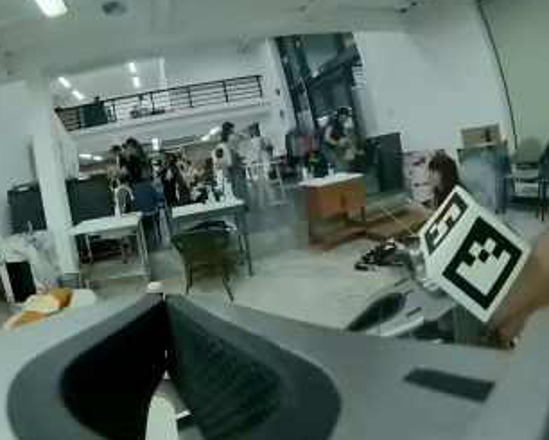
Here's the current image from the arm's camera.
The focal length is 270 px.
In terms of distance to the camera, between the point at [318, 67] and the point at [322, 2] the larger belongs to the point at [318, 67].
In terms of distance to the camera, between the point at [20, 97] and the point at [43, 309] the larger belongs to the point at [20, 97].
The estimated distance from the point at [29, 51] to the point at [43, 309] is two hundred eighty-one centimetres.
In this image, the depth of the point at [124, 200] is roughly two hundred sixty-eight centimetres.
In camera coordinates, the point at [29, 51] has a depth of one hundred seventy-seven centimetres.
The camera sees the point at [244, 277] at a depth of two hundred ninety centimetres.
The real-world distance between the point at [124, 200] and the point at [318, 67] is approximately four hundred forty-five centimetres.
